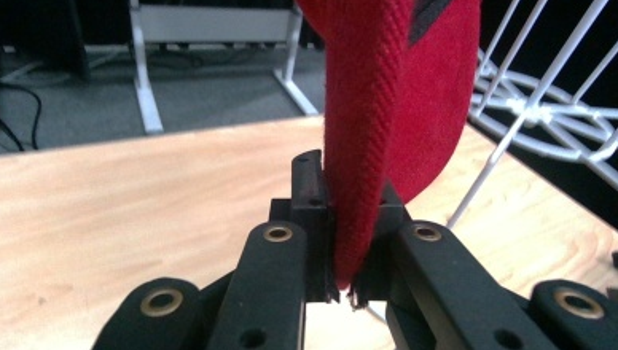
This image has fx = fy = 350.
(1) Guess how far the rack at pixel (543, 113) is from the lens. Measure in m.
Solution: approximately 0.221 m
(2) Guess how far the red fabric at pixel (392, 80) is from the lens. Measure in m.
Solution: approximately 0.063 m
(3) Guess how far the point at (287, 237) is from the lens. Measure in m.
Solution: approximately 0.074 m
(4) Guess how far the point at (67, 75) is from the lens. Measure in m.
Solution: approximately 1.566 m
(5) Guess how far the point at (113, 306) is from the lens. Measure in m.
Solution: approximately 0.277 m
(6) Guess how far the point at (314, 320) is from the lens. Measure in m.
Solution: approximately 0.303 m
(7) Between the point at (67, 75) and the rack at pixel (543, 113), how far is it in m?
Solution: approximately 1.904 m
